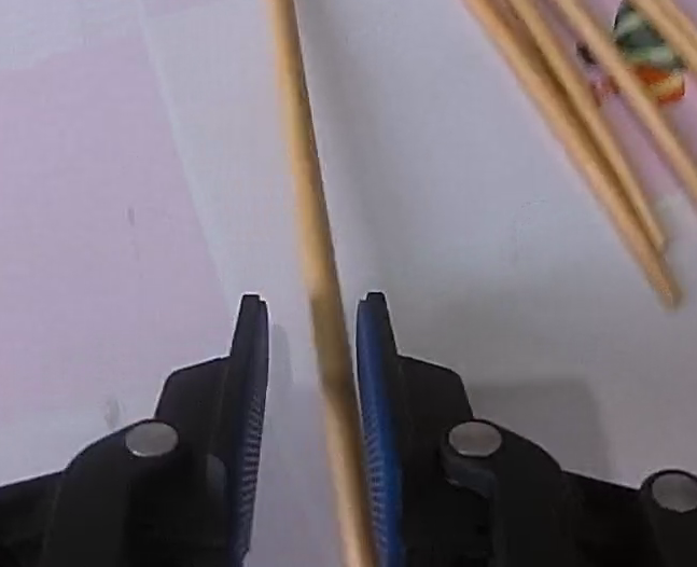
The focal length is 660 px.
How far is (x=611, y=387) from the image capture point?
150 mm

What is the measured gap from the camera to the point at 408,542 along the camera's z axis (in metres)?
0.074

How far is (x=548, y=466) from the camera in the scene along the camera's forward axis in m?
0.079

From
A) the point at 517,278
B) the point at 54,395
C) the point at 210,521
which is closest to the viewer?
the point at 210,521

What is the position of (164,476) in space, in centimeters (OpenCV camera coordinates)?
(-2.2, 2.4, 7.7)

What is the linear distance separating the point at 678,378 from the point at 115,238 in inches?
5.56

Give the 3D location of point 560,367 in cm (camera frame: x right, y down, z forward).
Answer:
(5.0, 2.1, 15.1)

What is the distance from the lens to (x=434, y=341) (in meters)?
0.149

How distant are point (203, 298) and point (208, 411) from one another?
6.0 cm

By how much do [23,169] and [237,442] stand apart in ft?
0.340

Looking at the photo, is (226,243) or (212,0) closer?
(226,243)

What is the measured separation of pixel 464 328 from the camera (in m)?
0.151

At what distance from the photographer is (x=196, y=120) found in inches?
6.25

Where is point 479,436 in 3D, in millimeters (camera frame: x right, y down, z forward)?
(17, 20, 84)

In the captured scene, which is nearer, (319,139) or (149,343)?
(149,343)

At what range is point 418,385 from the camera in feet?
0.314

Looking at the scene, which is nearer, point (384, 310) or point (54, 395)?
point (384, 310)

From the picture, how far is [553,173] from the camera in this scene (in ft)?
0.546

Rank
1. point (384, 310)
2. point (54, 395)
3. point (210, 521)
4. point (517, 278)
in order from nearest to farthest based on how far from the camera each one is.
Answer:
point (210, 521), point (384, 310), point (54, 395), point (517, 278)

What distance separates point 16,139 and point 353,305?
9.4cm

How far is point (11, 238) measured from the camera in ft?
0.470

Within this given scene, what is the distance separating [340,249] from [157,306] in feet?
0.144

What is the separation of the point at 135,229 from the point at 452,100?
88mm
